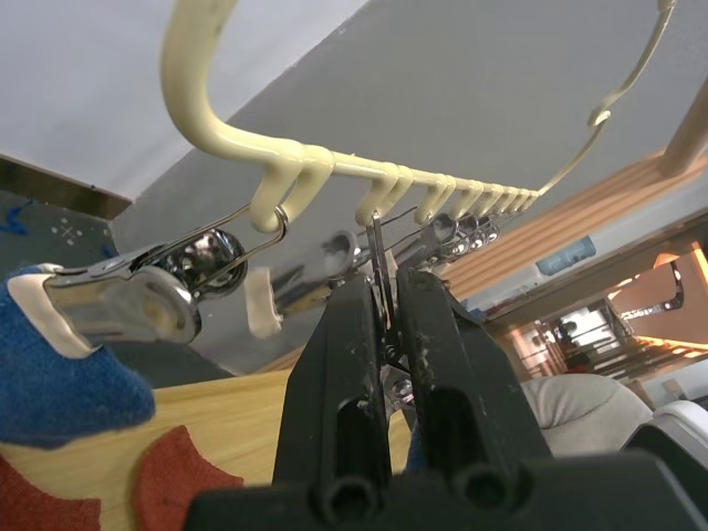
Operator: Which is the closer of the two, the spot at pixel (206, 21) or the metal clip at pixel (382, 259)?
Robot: the spot at pixel (206, 21)
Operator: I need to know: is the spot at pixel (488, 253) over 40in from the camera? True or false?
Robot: false
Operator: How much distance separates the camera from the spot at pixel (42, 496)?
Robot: 8.9in
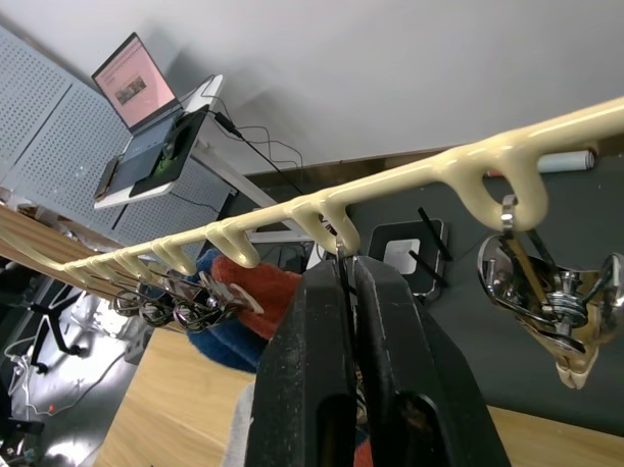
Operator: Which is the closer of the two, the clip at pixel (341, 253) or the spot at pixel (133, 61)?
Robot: the clip at pixel (341, 253)
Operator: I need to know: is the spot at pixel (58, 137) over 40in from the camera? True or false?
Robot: true
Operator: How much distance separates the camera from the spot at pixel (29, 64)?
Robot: 54.2in
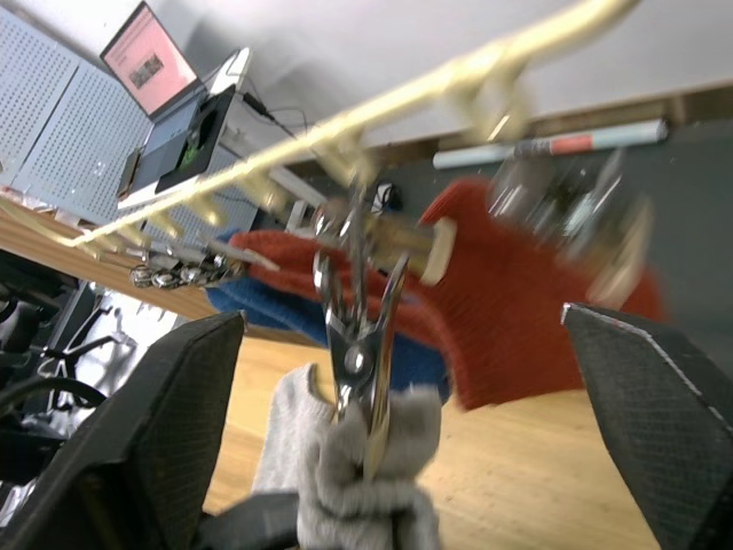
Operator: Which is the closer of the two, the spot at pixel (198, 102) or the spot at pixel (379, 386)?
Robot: the spot at pixel (379, 386)
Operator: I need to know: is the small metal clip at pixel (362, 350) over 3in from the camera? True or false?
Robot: true
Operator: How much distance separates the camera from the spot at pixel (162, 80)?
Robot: 47.3in
